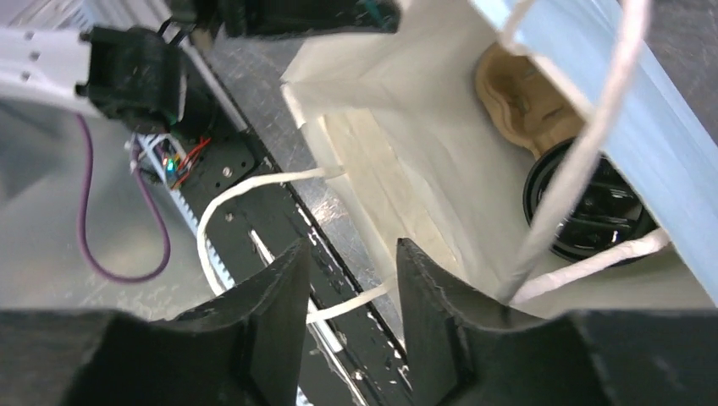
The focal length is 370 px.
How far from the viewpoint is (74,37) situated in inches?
11.87

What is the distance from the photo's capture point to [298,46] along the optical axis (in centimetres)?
44.2

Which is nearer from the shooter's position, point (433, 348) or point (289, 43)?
point (433, 348)

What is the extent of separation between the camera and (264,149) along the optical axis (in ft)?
1.435

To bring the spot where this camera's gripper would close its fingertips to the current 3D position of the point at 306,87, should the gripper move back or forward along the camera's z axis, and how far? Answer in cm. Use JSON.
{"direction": "forward", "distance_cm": 7.0}

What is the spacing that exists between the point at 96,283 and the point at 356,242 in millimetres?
344

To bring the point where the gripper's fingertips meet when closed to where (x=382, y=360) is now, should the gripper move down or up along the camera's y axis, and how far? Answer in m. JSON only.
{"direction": "down", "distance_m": 0.150}

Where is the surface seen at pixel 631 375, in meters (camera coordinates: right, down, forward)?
(0.023, 0.014, 0.030)

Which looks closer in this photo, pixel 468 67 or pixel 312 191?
pixel 468 67

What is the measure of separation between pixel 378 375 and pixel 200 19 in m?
0.361

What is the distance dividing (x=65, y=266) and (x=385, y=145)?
1.581 ft

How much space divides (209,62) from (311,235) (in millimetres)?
259

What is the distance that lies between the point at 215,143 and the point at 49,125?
266 mm

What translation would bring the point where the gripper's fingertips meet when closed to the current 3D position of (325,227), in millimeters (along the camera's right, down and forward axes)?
(-34, 9, 264)

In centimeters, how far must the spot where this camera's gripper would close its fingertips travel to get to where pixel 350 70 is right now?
12.5

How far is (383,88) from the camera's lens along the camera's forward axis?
0.262m

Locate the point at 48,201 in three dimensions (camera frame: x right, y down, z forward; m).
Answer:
(-0.420, -0.003, 0.494)

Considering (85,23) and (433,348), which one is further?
(85,23)

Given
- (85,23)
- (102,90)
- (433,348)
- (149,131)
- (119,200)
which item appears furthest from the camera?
(85,23)

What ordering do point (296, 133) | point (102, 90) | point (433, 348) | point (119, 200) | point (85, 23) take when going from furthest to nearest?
point (85, 23) → point (119, 200) → point (296, 133) → point (102, 90) → point (433, 348)

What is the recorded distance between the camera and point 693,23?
358 mm

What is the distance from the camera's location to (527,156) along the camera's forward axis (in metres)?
0.360

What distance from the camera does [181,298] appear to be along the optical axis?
43.7cm

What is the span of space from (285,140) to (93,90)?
0.189m

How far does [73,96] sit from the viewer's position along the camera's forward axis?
0.982 feet

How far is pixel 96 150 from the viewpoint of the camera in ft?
1.583

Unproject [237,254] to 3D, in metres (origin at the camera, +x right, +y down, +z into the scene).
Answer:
(-0.139, 0.058, 0.426)
